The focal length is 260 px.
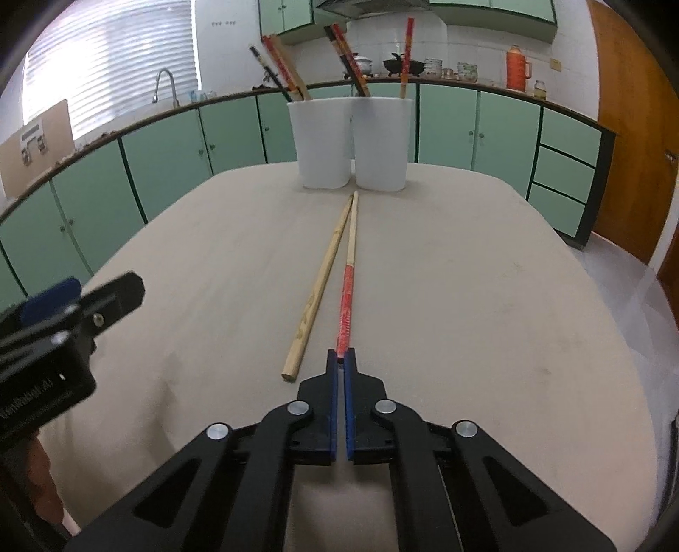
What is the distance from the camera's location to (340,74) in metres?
1.767

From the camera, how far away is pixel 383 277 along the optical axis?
180mm

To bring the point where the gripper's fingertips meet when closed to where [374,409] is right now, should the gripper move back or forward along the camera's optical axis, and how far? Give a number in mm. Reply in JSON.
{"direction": "back", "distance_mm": 51}

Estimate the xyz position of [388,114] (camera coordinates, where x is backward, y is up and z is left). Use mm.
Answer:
(-237, 193, -54)

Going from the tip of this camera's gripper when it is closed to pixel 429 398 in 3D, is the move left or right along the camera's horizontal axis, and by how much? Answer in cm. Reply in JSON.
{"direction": "right", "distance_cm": 4.1}

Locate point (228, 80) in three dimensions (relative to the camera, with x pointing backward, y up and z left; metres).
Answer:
(-1.462, 1.699, 0.907)

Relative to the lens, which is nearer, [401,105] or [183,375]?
[183,375]

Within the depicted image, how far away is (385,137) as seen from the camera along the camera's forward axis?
0.259 m

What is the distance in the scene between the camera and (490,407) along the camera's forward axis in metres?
0.102

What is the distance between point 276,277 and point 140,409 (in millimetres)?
132

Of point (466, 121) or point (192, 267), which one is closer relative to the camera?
point (192, 267)

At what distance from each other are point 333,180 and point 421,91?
1.372m

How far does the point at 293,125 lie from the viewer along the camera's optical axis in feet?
0.900

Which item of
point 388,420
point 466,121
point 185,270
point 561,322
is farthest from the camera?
point 466,121

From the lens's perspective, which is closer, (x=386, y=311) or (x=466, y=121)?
(x=386, y=311)

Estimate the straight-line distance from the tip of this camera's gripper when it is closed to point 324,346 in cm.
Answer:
1.5

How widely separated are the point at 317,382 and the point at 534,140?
154.7 centimetres

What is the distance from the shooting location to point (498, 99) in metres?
0.900

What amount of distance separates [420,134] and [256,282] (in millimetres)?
1562

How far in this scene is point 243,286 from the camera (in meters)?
0.182

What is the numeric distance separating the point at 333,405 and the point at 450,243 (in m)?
0.177

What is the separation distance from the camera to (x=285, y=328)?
15.0 centimetres

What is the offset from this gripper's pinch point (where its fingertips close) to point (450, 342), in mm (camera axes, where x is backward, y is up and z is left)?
(-5, 7, -61)

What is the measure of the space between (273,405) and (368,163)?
0.279 meters

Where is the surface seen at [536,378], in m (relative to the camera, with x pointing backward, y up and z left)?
(-0.108, -0.049, -0.108)

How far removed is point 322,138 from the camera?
0.276 metres

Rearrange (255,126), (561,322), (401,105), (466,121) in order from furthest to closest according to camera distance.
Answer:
(255,126), (466,121), (401,105), (561,322)
